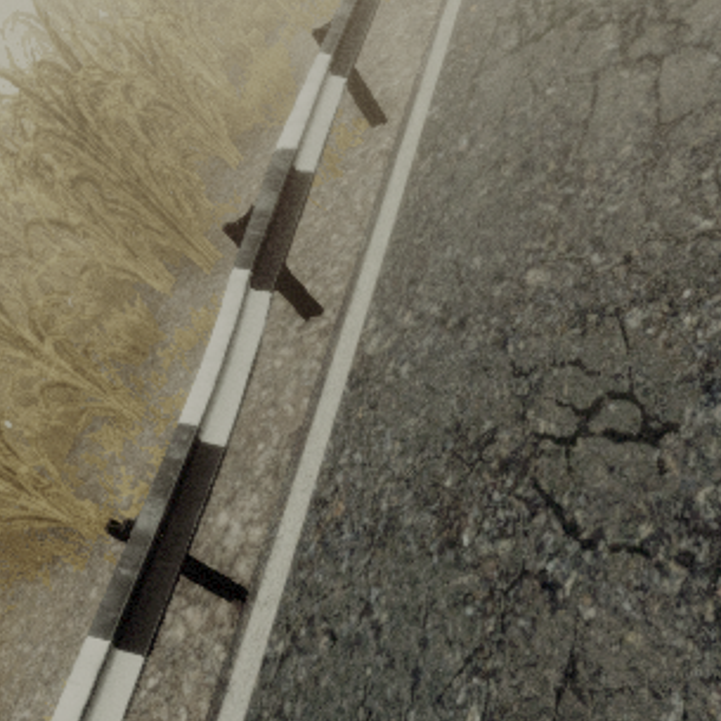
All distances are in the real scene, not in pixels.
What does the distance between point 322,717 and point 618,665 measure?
1.27m

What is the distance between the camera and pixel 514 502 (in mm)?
3240

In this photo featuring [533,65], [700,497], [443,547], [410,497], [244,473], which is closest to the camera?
[700,497]

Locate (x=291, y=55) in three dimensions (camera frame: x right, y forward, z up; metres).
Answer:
(-0.70, 8.07, 3.24)

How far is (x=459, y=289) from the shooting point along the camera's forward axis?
4249 mm

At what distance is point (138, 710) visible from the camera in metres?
3.98

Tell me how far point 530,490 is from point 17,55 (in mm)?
18921

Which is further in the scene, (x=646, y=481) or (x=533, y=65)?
(x=533, y=65)

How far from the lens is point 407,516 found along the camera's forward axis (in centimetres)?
353

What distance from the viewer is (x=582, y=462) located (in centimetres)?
316

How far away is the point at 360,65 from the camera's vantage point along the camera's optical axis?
709 cm

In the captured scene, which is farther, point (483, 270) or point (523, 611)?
point (483, 270)

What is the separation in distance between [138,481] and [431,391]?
2134 millimetres

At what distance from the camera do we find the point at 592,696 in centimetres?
261

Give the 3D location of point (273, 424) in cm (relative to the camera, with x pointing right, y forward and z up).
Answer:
(-52, 469, -39)

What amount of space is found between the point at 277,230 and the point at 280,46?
3.56 m

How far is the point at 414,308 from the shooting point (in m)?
4.39

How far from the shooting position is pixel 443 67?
233 inches

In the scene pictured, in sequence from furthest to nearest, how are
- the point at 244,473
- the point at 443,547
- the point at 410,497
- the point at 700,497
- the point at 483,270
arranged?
1. the point at 244,473
2. the point at 483,270
3. the point at 410,497
4. the point at 443,547
5. the point at 700,497

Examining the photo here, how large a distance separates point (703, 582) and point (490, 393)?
4.46 feet

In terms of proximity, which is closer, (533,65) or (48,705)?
(48,705)

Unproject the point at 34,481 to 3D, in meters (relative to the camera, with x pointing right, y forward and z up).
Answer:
(-1.99, 4.78, -0.74)

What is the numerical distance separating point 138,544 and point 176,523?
0.79 ft
